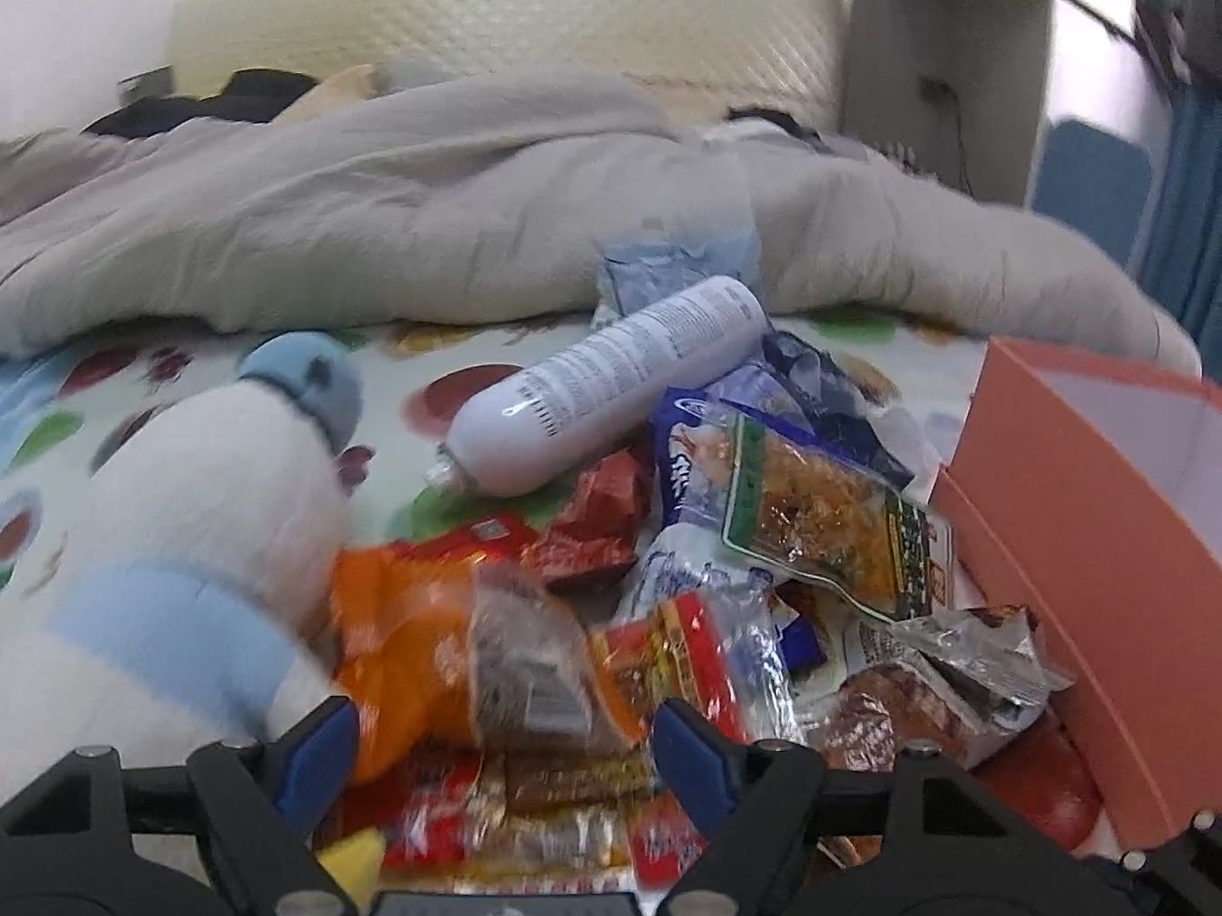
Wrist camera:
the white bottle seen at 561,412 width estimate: 0.06 metres
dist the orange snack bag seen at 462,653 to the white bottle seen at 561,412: 0.16 metres
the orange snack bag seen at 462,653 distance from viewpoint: 0.22 metres
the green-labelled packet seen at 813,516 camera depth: 0.28 metres
